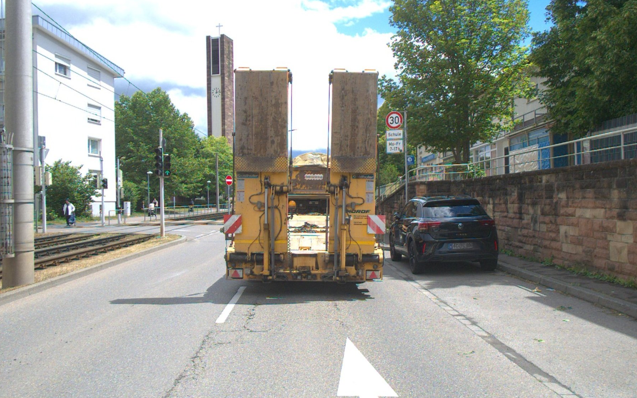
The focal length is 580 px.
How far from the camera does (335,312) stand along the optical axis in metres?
7.99

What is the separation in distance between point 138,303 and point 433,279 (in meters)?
5.61

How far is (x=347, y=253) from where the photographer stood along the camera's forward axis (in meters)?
8.93

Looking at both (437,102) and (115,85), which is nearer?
(437,102)

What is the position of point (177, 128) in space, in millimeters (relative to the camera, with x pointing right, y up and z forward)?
(-15575, 7401, 63541)

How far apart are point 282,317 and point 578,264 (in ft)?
19.3

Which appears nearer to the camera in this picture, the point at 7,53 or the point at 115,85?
the point at 7,53

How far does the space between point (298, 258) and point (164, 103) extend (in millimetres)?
56401

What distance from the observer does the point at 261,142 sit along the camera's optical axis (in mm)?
8867

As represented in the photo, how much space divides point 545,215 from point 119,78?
4758 centimetres

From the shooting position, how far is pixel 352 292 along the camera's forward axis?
9.73 meters

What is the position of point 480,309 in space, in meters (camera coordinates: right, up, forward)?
(2.31, -1.49, 8.22)

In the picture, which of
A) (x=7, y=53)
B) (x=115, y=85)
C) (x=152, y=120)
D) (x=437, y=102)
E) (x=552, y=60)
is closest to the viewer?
(x=7, y=53)

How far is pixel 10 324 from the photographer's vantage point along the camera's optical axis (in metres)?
7.04

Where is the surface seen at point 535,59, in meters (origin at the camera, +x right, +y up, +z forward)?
(6.46, 3.96, 17.20)

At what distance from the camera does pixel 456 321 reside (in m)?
7.40

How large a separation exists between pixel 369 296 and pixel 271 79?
362 cm

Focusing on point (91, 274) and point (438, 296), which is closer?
point (438, 296)

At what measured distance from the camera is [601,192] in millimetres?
9593

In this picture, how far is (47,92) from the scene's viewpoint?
4257 centimetres

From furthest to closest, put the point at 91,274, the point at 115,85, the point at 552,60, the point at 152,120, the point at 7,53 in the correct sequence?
1. the point at 152,120
2. the point at 115,85
3. the point at 552,60
4. the point at 91,274
5. the point at 7,53

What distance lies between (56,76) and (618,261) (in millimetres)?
43449

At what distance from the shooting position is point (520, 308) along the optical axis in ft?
26.7
